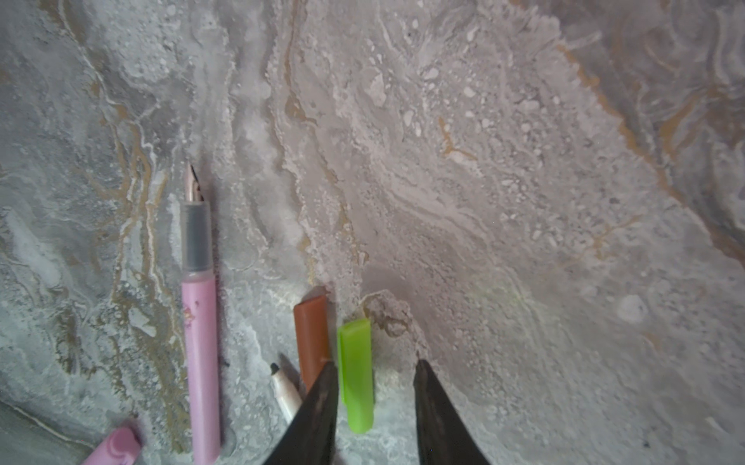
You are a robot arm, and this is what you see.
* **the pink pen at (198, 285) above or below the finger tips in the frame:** above
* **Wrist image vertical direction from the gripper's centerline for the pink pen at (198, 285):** up
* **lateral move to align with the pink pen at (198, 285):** left by 7.2 cm
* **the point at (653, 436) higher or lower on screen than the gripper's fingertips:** lower
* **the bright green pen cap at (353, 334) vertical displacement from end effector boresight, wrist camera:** up by 0.7 cm
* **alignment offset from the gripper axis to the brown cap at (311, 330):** left by 2.5 cm / up by 0.8 cm
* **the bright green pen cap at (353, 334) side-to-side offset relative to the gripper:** left by 0.8 cm
